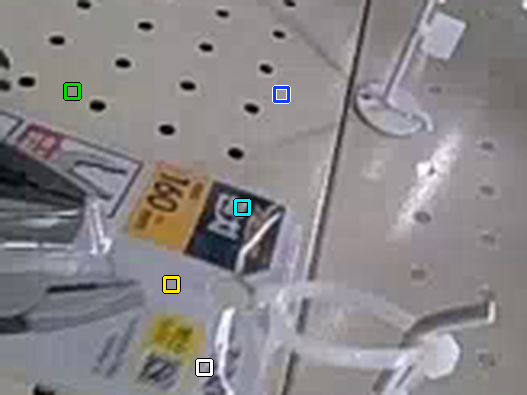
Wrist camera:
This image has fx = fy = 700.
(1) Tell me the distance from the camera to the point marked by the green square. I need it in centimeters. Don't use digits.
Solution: Twenty-eight centimetres.
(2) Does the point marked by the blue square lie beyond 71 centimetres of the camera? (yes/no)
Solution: No.
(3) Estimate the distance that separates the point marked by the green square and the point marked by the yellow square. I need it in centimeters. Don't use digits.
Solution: Sixteen centimetres.
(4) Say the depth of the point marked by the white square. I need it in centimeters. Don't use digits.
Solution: Fourteen centimetres.
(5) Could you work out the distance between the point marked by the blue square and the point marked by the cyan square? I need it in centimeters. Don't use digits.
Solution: Sixteen centimetres.
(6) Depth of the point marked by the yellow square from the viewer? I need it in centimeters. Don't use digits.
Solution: Fifteen centimetres.
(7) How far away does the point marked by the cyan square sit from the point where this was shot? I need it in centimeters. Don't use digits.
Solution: Sixteen centimetres.
